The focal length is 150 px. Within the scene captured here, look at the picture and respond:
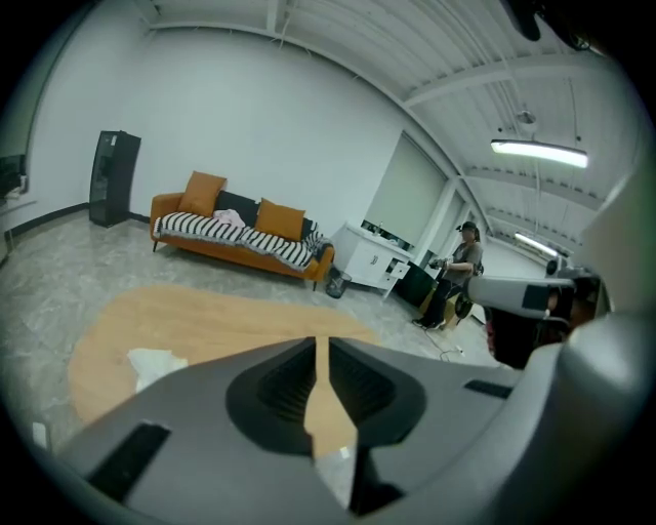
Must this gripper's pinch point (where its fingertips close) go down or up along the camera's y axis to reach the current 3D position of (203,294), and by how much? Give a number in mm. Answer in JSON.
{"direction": "down", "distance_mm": 53}

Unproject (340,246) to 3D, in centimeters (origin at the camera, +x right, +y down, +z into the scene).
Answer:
(20.4, -23.1, 207.2)

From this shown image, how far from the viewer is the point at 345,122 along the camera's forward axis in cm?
151.3

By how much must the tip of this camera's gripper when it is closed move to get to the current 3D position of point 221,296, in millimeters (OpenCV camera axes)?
(-374, 64, 374)

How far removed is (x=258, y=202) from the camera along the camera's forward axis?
163.4cm

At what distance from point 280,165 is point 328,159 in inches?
22.91

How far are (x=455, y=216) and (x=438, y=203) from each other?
917mm

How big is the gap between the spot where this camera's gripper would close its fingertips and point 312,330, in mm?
468

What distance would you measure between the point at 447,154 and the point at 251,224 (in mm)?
3226

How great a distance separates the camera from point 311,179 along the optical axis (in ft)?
5.689

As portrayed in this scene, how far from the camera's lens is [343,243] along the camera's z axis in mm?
2035

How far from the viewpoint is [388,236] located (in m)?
2.712

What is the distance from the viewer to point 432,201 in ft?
8.568

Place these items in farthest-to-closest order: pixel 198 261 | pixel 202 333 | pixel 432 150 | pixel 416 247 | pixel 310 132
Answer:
1. pixel 416 247
2. pixel 432 150
3. pixel 310 132
4. pixel 198 261
5. pixel 202 333

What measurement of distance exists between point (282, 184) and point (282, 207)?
1.055 ft

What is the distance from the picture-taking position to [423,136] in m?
1.857

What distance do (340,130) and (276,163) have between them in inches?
35.07

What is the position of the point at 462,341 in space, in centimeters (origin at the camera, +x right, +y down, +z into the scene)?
(241.9, 138.3, 204.0)

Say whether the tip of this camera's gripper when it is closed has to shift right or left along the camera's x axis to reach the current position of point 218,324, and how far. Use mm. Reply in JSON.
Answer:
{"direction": "left", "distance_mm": 319}

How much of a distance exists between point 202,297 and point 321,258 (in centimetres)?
112.9

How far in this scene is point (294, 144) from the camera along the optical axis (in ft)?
4.894

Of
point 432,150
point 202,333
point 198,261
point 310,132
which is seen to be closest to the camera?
point 202,333

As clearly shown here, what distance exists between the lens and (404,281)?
2607 mm

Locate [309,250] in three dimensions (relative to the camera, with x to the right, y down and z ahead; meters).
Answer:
(-0.173, -0.136, 1.603)

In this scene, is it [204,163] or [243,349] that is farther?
[204,163]

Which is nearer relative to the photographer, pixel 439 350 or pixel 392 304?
pixel 439 350

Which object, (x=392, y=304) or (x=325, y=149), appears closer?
(x=325, y=149)
